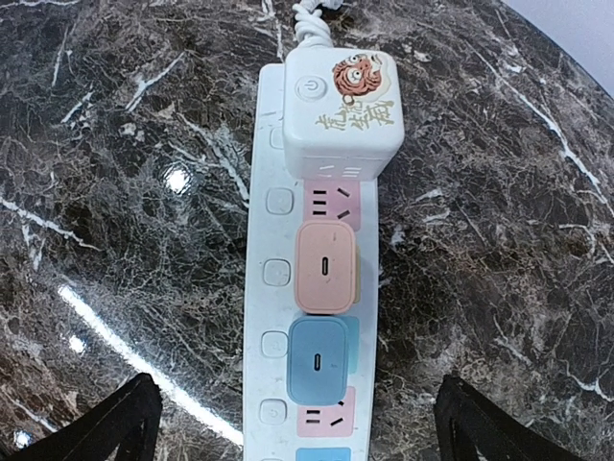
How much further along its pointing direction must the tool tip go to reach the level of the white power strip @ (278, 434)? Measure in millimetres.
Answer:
approx. 41 mm
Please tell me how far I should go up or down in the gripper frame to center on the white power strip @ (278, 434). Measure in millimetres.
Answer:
down: 97 mm
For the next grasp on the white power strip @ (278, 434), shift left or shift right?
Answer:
left
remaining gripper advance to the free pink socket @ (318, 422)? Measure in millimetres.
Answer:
approx. 46 mm
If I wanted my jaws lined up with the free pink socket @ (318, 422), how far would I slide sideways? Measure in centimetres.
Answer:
right: 1.2 cm
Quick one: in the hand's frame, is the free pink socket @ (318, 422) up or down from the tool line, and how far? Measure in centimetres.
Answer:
down: 8.9 cm
